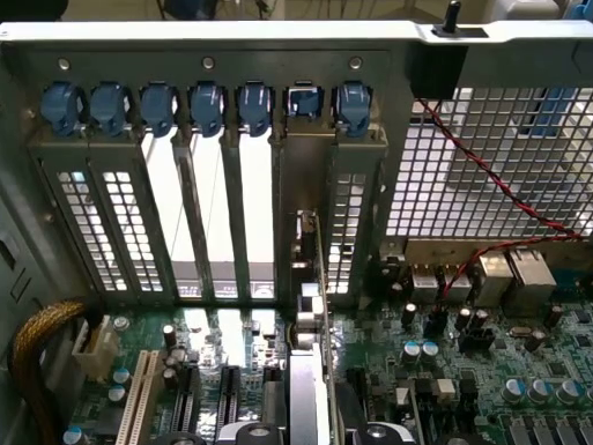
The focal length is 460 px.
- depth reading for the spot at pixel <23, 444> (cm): 18
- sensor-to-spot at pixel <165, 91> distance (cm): 18
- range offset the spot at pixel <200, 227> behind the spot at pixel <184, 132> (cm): 3
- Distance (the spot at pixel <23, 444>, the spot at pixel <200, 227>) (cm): 12
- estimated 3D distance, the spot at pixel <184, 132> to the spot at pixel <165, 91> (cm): 2
